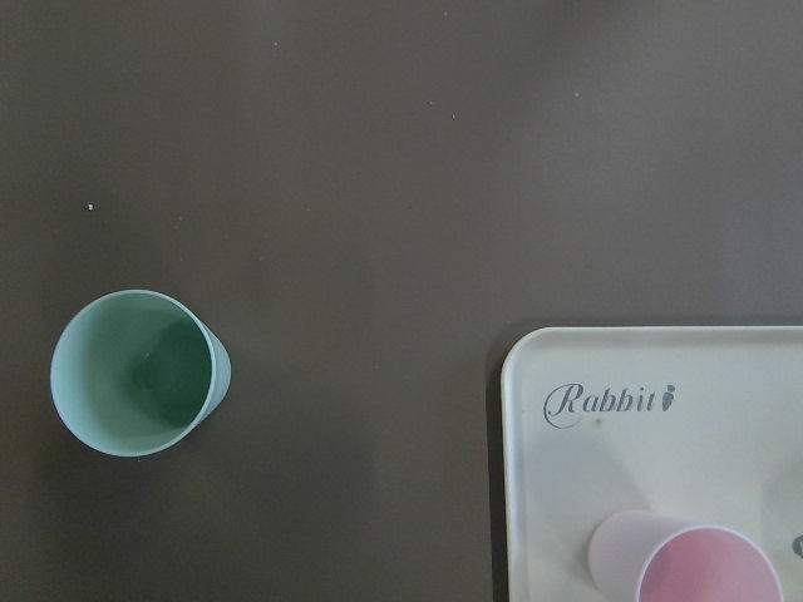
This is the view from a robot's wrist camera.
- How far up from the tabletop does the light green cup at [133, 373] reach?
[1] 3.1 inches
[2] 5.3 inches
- 1
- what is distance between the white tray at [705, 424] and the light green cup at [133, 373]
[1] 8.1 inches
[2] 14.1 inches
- 2
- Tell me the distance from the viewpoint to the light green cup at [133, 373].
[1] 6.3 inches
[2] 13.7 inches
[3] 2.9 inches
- 2
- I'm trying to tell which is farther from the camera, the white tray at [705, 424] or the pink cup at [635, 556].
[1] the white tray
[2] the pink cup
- 1
